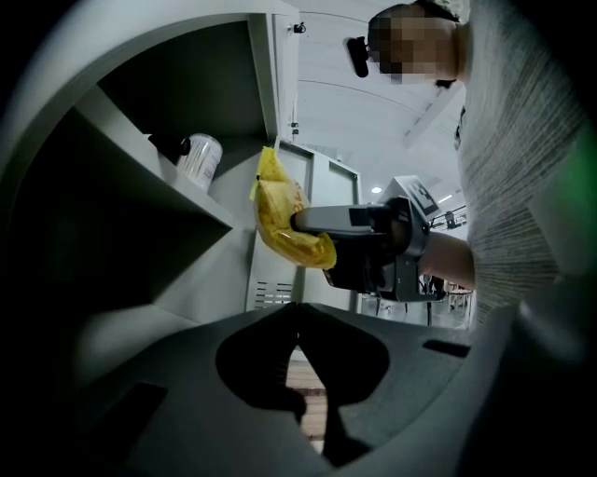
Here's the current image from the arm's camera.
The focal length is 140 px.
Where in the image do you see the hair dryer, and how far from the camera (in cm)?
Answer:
I can't tell, because I don't see any hair dryer.
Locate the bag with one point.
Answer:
(284, 219)
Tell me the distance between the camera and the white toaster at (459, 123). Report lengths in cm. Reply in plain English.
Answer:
I can't find the white toaster in this picture.
